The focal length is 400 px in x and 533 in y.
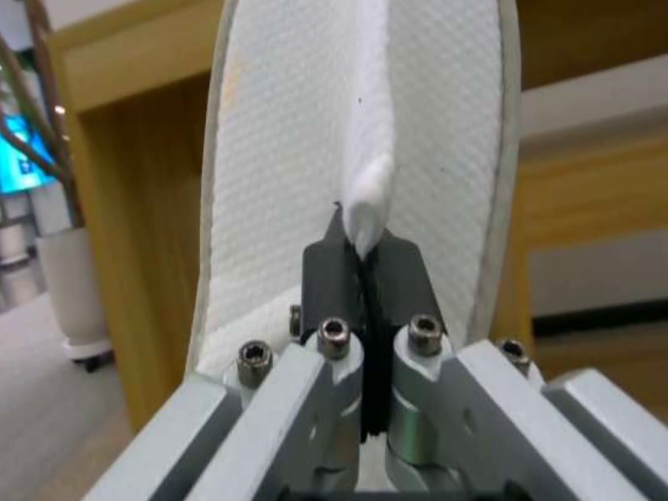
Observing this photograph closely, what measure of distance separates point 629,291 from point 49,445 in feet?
6.151

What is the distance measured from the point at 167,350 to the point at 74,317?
1181mm

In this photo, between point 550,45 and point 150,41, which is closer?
point 150,41

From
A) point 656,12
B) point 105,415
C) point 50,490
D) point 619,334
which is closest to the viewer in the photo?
point 656,12

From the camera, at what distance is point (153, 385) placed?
0.722 m

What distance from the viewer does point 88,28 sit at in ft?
1.793

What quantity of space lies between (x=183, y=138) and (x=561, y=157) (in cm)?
79.5

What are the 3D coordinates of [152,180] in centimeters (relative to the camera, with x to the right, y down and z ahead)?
(-37.8, -10.9, 78.8)

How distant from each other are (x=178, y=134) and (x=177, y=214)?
153mm

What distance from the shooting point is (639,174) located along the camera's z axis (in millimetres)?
537

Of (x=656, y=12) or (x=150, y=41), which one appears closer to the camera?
(x=150, y=41)

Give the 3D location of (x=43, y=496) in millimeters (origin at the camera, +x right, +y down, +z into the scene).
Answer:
(-832, 529, 1086)

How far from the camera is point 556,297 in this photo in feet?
3.777

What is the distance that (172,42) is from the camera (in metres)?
0.542

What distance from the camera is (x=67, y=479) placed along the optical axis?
44.60 inches

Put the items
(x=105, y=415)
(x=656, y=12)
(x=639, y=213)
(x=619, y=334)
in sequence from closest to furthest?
(x=639, y=213) → (x=656, y=12) → (x=619, y=334) → (x=105, y=415)

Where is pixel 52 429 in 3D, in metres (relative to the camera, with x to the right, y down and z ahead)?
(-1.039, 0.495, 1.396)

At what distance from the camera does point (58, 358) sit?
198.2 centimetres

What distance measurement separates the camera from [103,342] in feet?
5.506

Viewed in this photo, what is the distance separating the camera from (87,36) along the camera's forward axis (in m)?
0.556

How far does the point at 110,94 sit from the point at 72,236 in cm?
122.7

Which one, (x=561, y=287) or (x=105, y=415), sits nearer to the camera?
(x=561, y=287)

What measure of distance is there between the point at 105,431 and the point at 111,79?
42.57 inches
